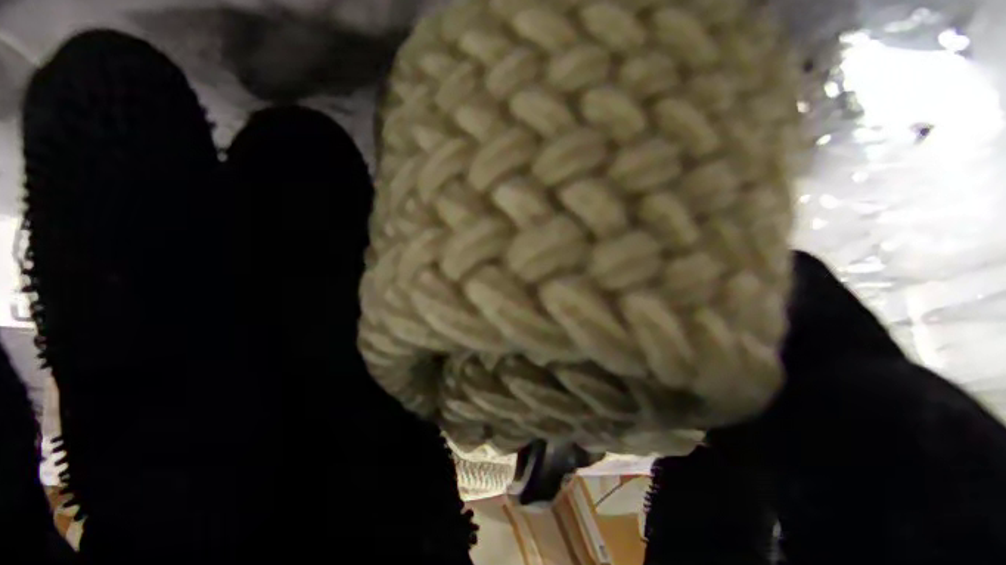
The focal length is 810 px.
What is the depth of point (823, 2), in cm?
7.6
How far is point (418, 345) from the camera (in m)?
0.07
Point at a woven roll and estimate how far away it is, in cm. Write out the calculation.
Location: (590, 132)
Opposite edges: (376, 186), (790, 228)
Apparent size = √((790 − 376)² + (228 − 186)²) = 416 px
Real size ≈ 3.6 cm
Depth = focal length × real size / apparent size = 810 × 3.6 / 416 = 7.0 cm
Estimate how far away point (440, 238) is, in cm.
6.9
